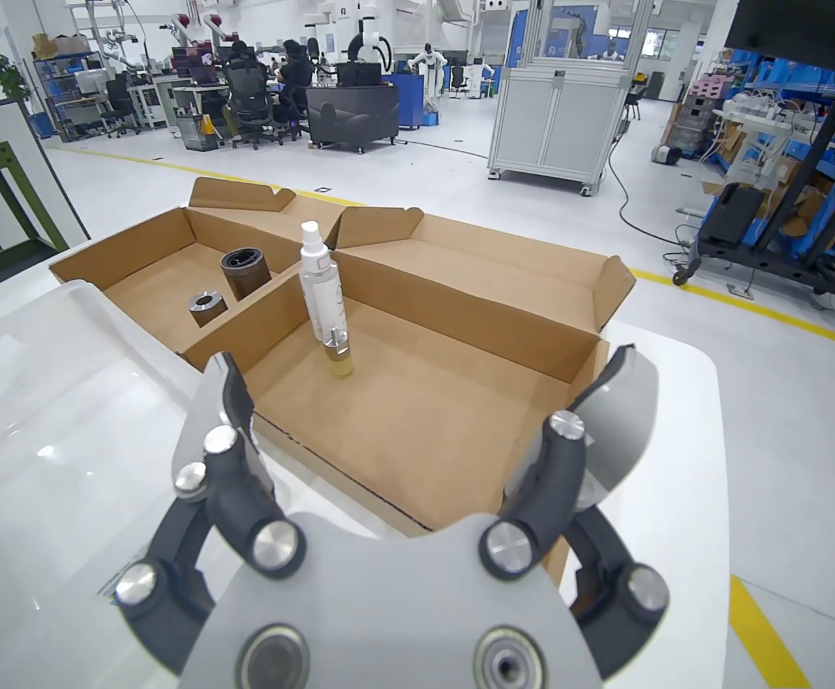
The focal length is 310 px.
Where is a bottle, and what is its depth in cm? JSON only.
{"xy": [319, 292], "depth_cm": 31.7}
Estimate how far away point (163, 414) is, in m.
0.31
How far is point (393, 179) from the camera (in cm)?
286.7
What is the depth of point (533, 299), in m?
0.34
